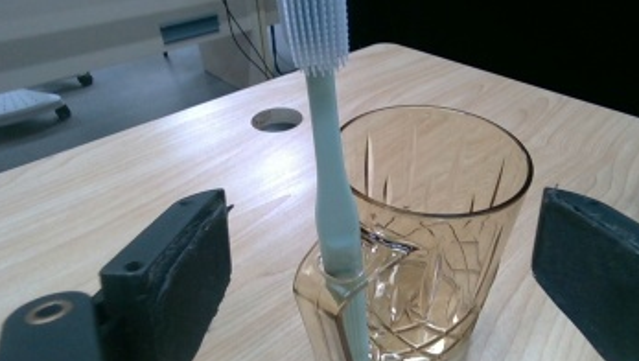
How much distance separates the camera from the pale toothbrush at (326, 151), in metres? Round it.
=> 0.10
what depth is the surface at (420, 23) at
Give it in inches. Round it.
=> 53
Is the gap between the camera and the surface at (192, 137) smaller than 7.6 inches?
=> No
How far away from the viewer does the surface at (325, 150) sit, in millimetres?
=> 95
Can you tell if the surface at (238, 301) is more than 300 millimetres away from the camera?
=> No
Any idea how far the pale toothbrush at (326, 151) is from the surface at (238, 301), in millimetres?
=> 155
